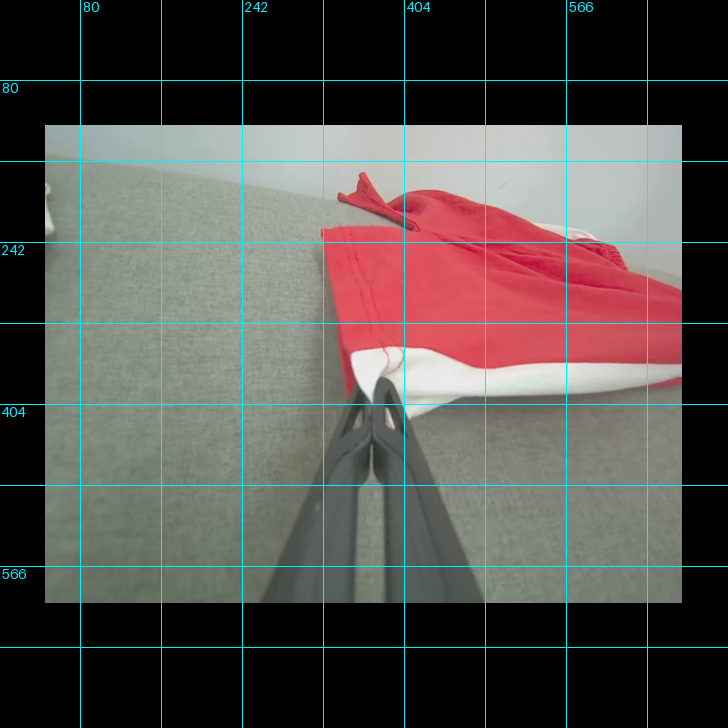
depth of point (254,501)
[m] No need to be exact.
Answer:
0.11 m
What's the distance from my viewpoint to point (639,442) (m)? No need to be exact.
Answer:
0.18 m
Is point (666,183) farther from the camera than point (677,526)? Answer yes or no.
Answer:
yes
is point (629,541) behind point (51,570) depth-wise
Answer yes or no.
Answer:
yes
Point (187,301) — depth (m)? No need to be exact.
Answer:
0.14 m
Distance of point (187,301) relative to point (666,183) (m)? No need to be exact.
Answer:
0.71 m
